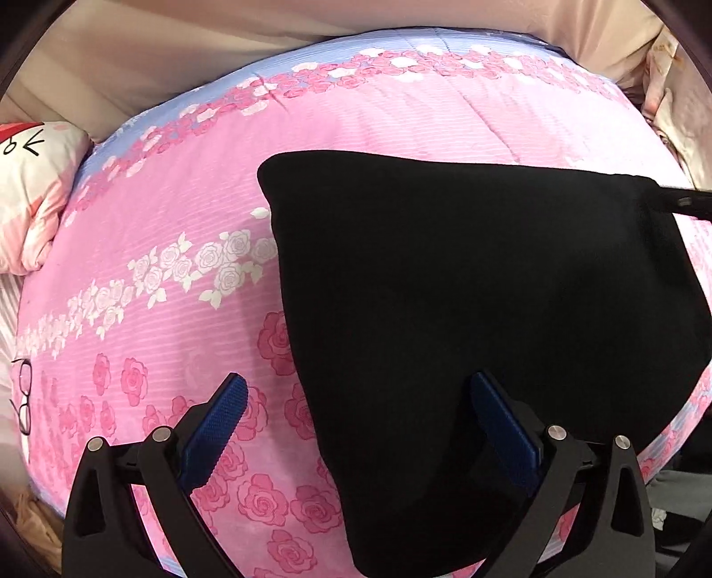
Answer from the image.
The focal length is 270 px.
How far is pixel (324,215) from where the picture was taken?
Around 12.5 cm.
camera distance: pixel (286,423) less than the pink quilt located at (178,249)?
yes
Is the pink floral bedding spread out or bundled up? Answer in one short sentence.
The pink floral bedding is spread out.
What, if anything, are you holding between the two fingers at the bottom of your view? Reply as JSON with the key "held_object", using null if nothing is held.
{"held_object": null}
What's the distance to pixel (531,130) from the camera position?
It's roughly 20.3 cm from the lens.
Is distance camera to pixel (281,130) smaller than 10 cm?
no
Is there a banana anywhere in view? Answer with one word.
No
